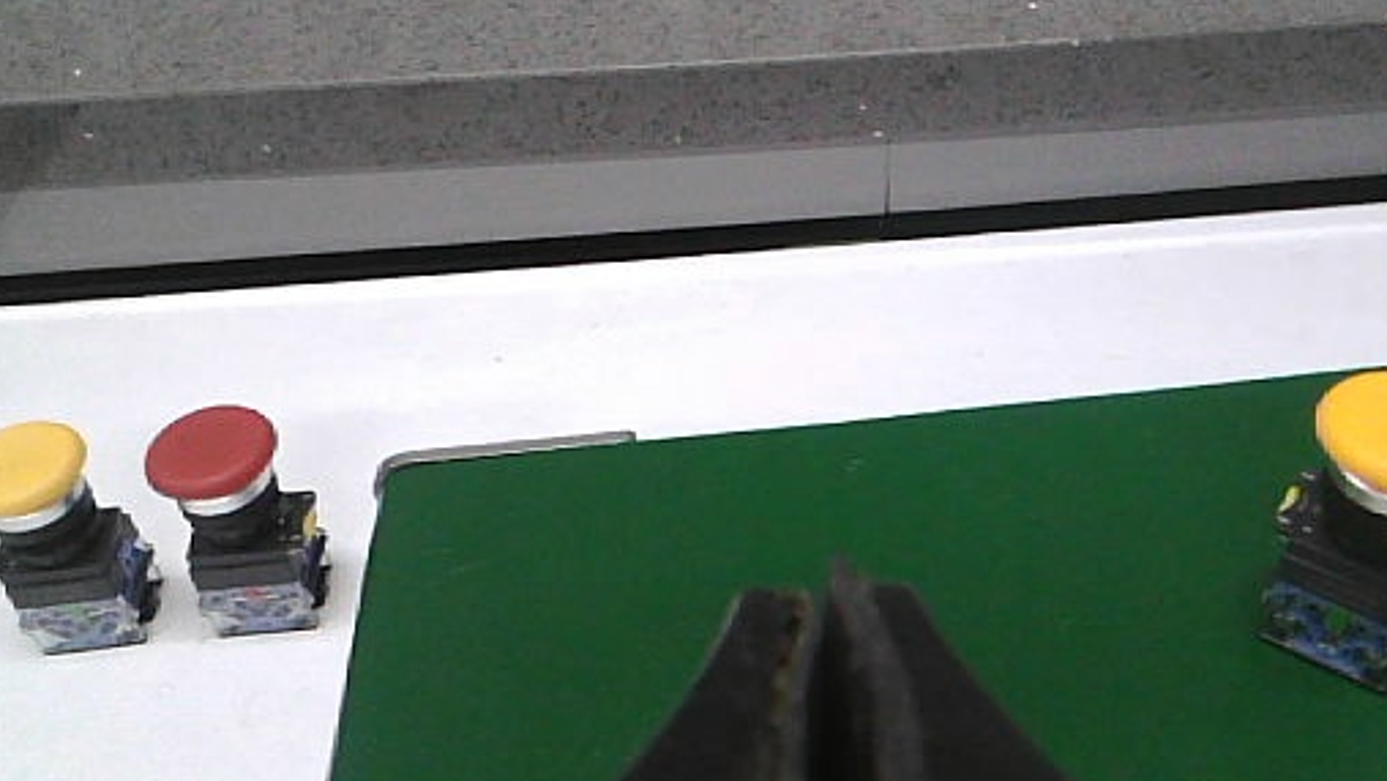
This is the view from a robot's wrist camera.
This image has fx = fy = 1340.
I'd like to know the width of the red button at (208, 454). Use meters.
0.038 m
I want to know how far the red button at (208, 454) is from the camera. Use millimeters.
410 mm
